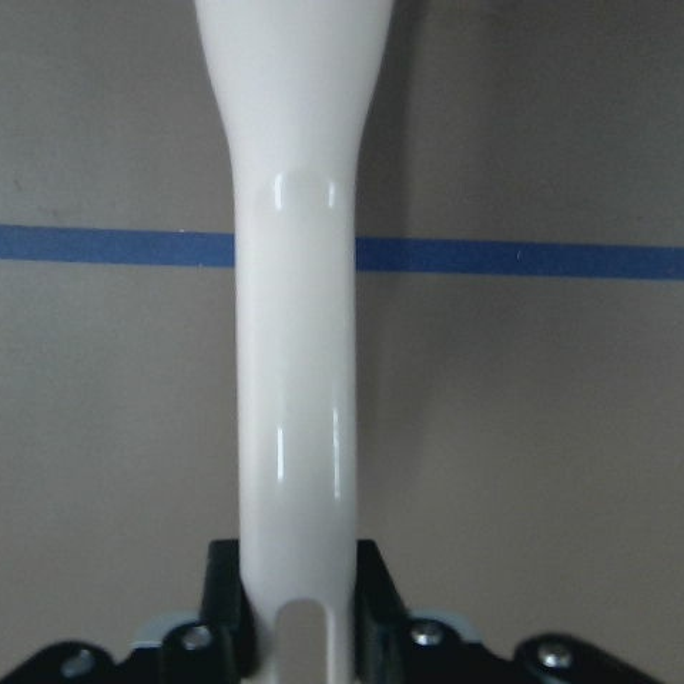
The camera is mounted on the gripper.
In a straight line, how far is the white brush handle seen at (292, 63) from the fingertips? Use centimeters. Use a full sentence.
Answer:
Distance from the claw tips to the white brush handle seen at (292, 63) is estimated at 11.7 cm.
